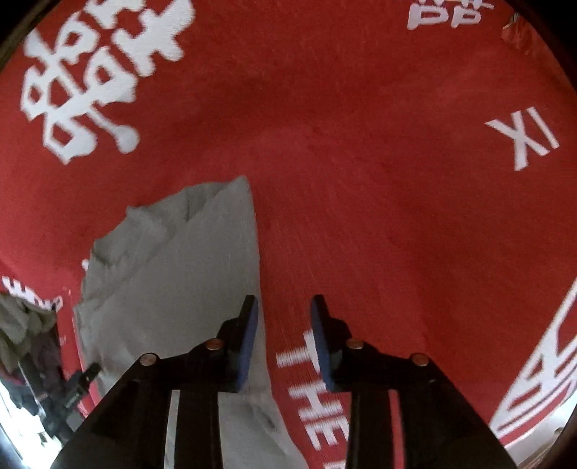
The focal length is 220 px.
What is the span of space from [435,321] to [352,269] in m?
0.080

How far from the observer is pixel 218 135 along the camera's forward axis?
0.641 feet

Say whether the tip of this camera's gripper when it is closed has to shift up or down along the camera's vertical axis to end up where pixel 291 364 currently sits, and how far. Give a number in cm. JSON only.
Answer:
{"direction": "down", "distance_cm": 5.2}

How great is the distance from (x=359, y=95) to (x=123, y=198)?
0.964ft

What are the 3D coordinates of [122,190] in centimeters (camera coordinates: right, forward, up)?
(-19.5, 21.3, 6.8)

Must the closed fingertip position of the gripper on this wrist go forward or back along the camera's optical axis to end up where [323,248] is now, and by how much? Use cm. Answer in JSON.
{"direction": "forward", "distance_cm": 3.3}

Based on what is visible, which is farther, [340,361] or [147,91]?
[147,91]

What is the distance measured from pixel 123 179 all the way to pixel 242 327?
226mm

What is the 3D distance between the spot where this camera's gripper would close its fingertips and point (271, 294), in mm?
37

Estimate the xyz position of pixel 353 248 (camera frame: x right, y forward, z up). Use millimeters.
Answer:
(52, 158, -2)

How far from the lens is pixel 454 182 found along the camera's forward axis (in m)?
0.132

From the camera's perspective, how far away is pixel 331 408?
134 mm

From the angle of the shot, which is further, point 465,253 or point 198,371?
point 465,253

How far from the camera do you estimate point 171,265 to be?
193mm

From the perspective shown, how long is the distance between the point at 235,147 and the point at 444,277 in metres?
0.218

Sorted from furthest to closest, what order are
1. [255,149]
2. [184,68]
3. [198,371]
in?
[255,149]
[184,68]
[198,371]

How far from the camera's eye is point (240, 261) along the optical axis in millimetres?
170

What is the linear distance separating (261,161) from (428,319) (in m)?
0.193

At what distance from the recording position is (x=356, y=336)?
0.472ft

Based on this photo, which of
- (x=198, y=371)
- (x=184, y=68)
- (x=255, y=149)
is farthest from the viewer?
(x=255, y=149)

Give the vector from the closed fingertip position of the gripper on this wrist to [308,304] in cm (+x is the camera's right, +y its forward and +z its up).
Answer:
(1.7, 2.6, -0.5)

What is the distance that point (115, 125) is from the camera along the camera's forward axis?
13.6 cm

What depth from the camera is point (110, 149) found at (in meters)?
0.156

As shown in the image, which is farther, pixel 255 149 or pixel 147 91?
pixel 255 149

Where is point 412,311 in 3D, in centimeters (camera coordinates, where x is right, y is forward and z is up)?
(9.5, 14.0, -4.8)

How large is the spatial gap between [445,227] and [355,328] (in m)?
0.103

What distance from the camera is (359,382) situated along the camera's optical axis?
0.062 m
